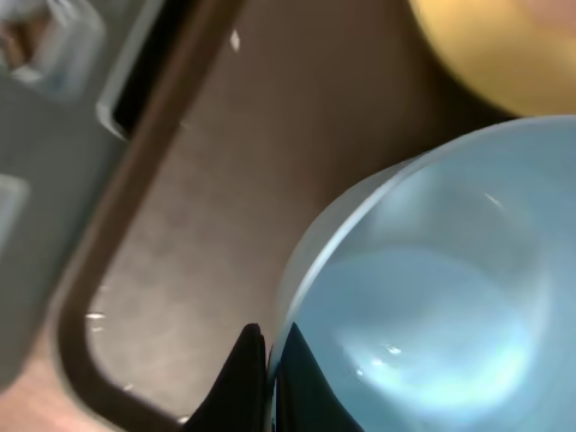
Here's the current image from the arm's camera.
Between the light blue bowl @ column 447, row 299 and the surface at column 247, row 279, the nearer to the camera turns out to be the light blue bowl @ column 447, row 299.
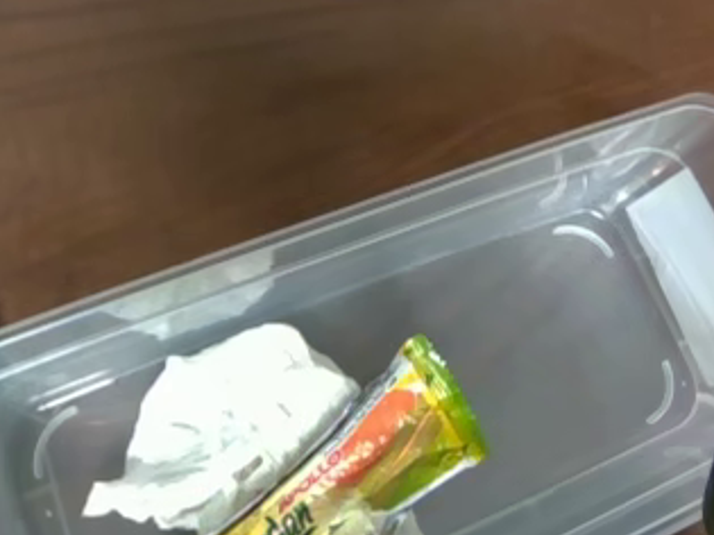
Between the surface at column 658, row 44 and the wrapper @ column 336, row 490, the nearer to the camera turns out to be the wrapper @ column 336, row 490.
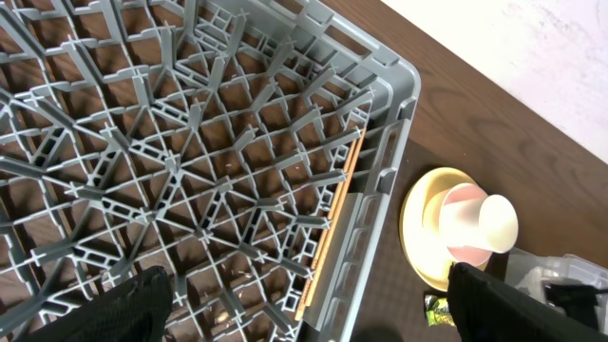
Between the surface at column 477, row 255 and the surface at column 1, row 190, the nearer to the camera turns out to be the surface at column 1, row 190.
